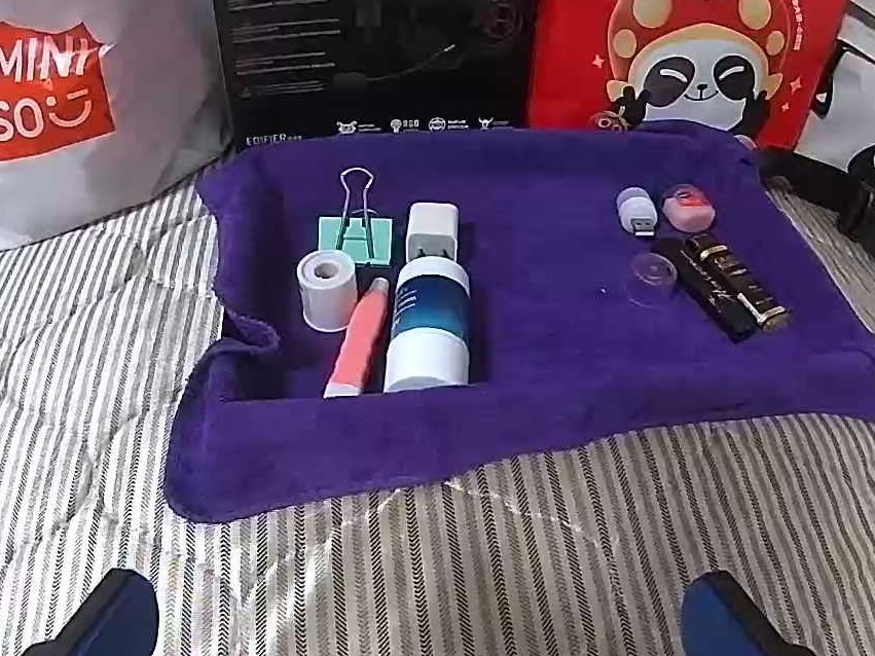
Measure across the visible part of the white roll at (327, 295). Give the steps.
Physical span ~ 4.3 cm
Edge pixels: (324, 248), (331, 333)
Span in the image = sqrt((331 - 324)**2 + (333 - 248)**2) = 85 px
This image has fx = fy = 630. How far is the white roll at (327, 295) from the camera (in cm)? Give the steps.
Distance = focal length * physical span / span in the image = 630 * 4.3 / 85 = 31.9 cm
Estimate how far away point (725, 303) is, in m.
0.319
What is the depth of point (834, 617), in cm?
22.4
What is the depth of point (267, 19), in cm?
33.7
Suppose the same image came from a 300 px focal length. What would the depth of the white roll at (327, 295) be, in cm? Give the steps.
Distance = focal length * physical span / span in the image = 300 * 4.3 / 85 = 15.2 cm
